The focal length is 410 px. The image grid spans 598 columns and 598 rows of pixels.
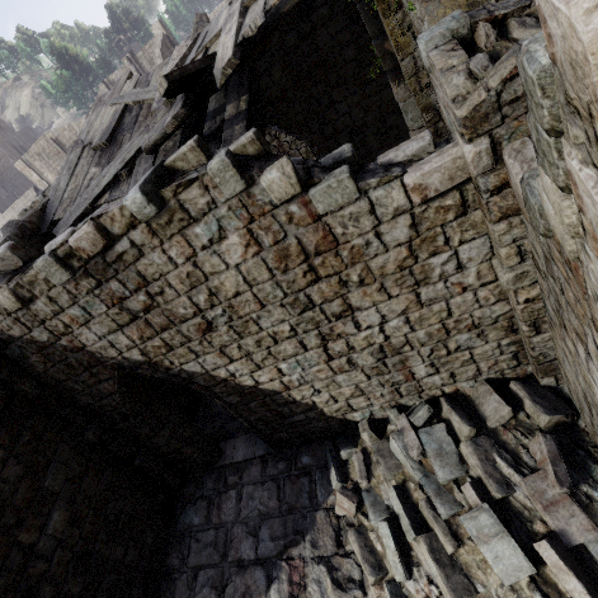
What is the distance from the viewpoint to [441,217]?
5.21 meters

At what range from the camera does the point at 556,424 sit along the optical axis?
6.28 metres

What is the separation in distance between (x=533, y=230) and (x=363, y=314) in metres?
2.54

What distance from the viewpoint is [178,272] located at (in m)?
5.89

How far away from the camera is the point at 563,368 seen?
6.19 m

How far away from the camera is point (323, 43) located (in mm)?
12394

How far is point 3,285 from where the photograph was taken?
20.1 feet

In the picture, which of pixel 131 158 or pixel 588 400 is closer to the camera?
pixel 588 400

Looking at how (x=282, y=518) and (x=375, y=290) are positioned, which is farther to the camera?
(x=282, y=518)

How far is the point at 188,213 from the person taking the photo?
5286 millimetres

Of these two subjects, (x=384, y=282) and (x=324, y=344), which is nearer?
(x=384, y=282)

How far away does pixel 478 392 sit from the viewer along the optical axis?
725 cm

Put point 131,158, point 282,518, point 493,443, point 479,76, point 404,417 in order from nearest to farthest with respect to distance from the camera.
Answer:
point 479,76 < point 493,443 < point 404,417 < point 282,518 < point 131,158

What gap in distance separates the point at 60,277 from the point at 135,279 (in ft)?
3.72

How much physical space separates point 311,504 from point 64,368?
18.7ft

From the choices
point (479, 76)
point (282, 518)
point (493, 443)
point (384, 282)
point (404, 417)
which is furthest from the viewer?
point (282, 518)

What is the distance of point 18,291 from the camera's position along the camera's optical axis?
244 inches

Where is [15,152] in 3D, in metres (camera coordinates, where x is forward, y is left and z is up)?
(65.35, 47.65, 24.38)

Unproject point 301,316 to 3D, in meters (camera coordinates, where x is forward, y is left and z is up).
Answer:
(6.42, -0.01, -0.30)

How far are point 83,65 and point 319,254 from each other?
9035 centimetres

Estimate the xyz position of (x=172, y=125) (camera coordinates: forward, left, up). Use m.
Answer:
(7.22, 2.28, 3.06)

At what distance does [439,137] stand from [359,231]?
4.95m

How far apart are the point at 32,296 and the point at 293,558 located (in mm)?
6784
